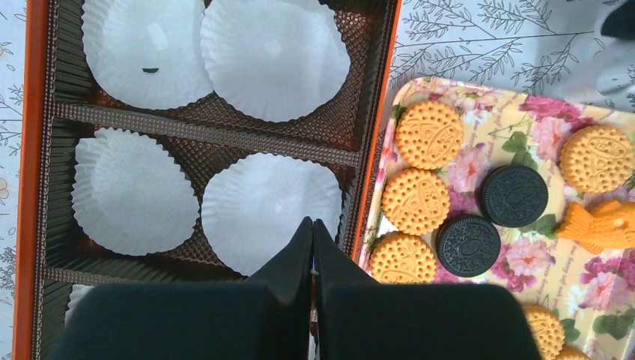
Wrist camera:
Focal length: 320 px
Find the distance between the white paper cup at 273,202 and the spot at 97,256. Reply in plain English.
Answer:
Estimated: 12.9 cm.
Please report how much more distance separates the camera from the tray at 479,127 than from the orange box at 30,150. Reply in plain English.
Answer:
Around 4.8 cm, I think.
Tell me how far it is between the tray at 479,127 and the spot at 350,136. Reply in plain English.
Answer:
Around 9.5 cm.
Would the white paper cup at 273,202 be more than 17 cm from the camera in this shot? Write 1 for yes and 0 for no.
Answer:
1
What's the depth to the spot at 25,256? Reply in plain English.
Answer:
The camera is 19.6 cm from the spot at 25,256.
